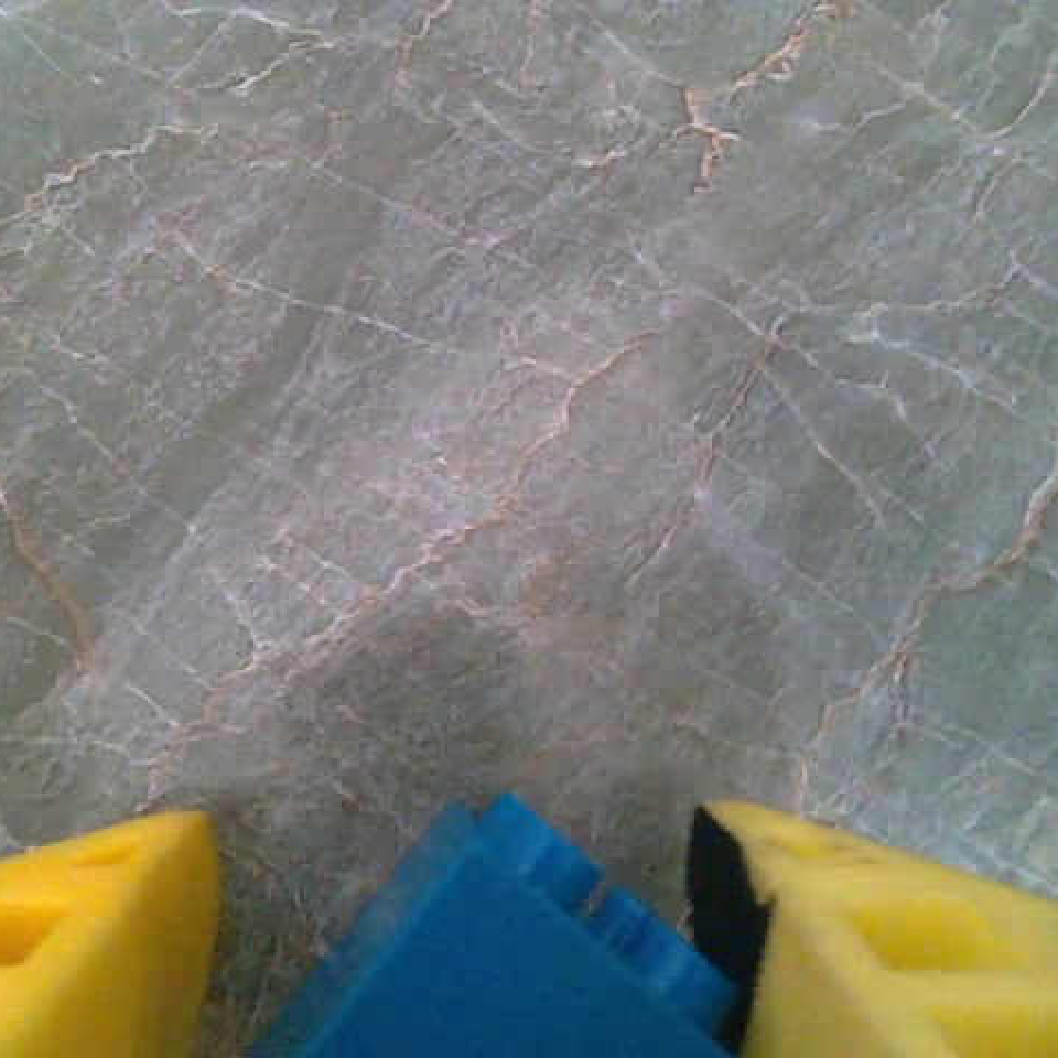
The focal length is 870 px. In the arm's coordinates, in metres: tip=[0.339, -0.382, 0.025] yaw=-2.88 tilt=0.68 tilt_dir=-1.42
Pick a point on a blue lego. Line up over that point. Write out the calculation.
Blue lego: at (503, 937)
Where the gripper would land: (447, 852)
Error right in the picture: about 0.003 m
Error up in the picture: about -0.004 m
Picture right, in the arm's axes = (cos(yaw), sin(yaw)) = (cos(-2.88), sin(-2.88)) = (-0.966, -0.259)
Picture up, in the arm's axes = (-sin(yaw), cos(yaw)) = (0.259, -0.966)
Move = error right * picture right + error up * picture up = 0.003 * (-0.966, -0.259) + (-0.004) * (0.259, -0.966) = (-0.004, 0.003) m
Target = tip + move = (0.339, -0.382) + (-0.004, 0.003) = (0.335, -0.379) m
Length of the move = sqrt((-0.004)^2 + 0.003^2) = 0.005 m
Lined up to begin with (within 0.02 m)? 0.005 < 0.02, so yes
